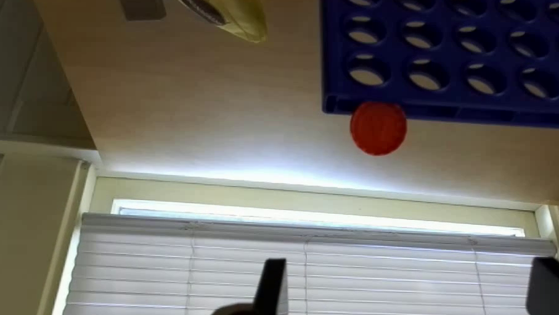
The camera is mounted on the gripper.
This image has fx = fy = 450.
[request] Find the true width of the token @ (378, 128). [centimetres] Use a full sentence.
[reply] The true width of the token @ (378, 128) is 3.1 centimeters.
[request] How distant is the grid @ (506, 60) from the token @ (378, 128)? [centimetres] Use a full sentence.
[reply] From the token @ (378, 128) to the grid @ (506, 60) it is 9.7 centimeters.
